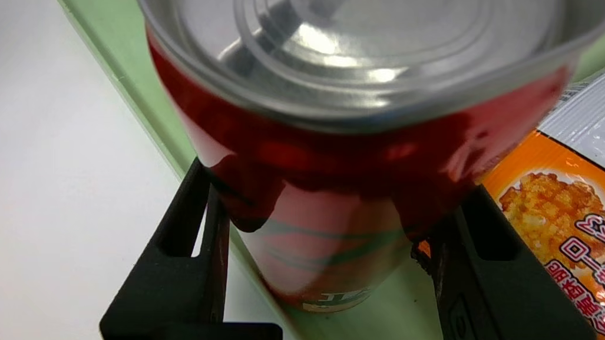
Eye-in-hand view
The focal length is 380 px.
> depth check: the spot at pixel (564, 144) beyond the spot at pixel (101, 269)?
No.
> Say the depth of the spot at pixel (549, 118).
14.1 cm.
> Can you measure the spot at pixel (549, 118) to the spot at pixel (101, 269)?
20.2 cm.
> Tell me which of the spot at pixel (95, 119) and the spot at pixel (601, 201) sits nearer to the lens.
The spot at pixel (601, 201).
